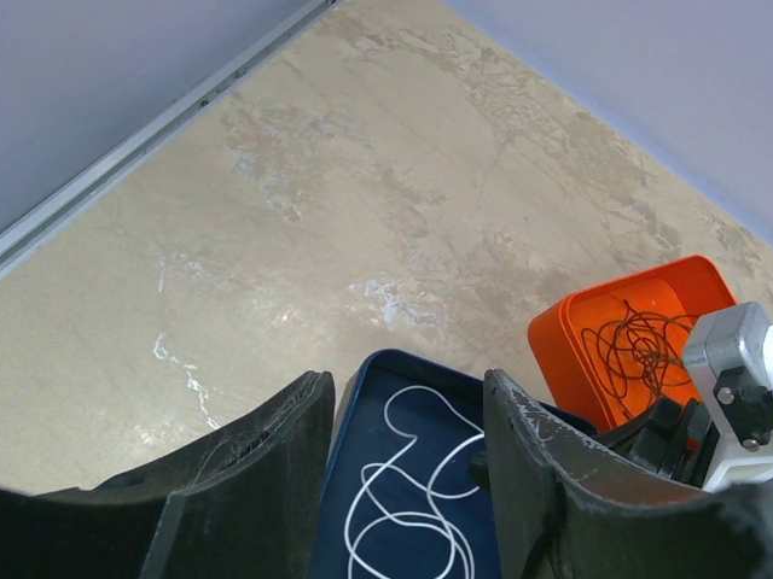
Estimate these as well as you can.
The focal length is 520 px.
Say whether the blue tray at (406,551) appears up or down from the orange tray at (680,288) in the image.
Down.
keeping the gripper still, which horizontal direction in the frame should the orange tray at (680,288) go to line up with it?
Left.
In terms of the image's left and right, which way does the orange tray at (680,288) go to reach the blue tray at (406,551)?
Left.
